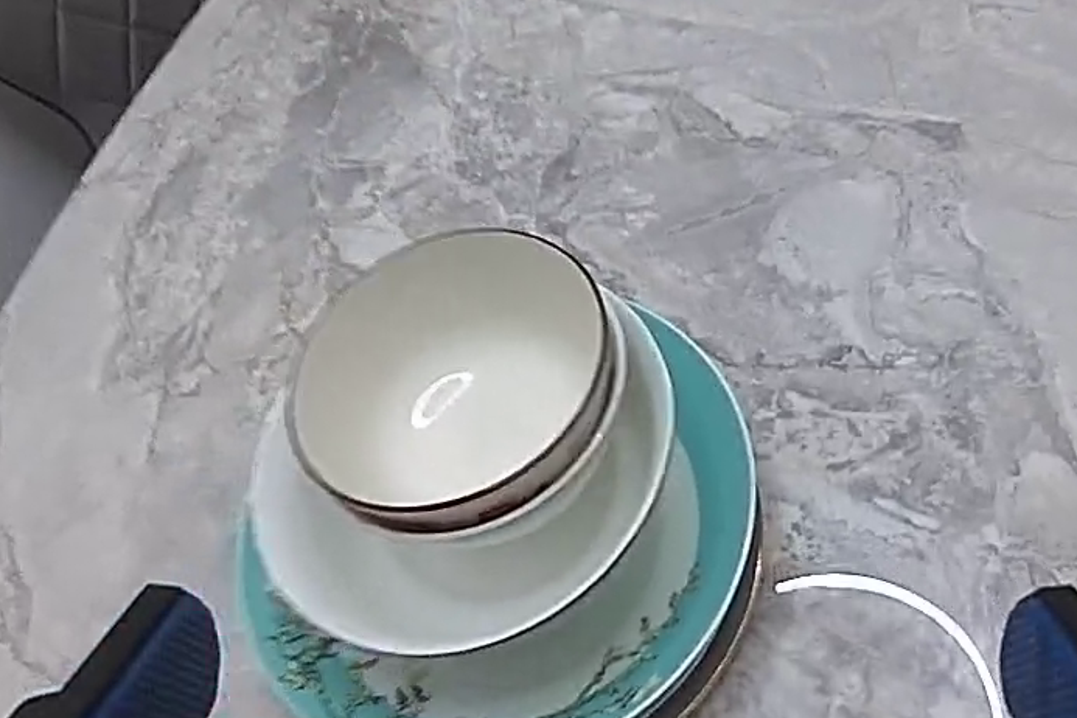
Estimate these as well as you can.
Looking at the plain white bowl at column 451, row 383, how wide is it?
11 cm
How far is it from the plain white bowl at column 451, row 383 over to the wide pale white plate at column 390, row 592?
7 cm
